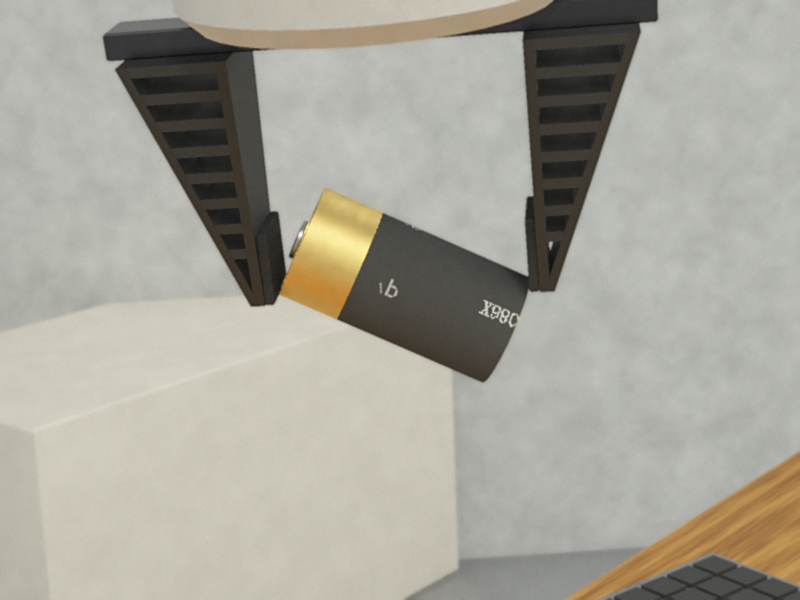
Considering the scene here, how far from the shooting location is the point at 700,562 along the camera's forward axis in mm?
788

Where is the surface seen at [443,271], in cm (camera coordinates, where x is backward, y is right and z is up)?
(-33.2, 0.9, 0.6)

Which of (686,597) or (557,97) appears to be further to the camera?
(686,597)

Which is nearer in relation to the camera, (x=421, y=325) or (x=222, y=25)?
(x=222, y=25)

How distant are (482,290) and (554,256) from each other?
1.7 centimetres

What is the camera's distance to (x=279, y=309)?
251.4cm

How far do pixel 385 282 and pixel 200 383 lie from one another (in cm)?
186.6

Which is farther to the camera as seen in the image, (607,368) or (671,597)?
(607,368)

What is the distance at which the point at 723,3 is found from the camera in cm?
255.9

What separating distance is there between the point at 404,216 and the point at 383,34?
232.4 centimetres

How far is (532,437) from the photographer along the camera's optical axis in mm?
2715

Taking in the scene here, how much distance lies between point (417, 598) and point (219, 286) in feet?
2.05

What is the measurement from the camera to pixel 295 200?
8.477 ft

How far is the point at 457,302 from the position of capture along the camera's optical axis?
1.085 ft

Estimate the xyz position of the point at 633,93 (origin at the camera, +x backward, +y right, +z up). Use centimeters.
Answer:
(-258.3, 39.2, 34.7)

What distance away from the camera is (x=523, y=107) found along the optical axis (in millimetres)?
2575

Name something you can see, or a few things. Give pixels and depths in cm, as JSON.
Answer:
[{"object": "battery", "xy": [405, 286], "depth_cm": 33.0}]

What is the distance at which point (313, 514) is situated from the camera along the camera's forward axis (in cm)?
239.3
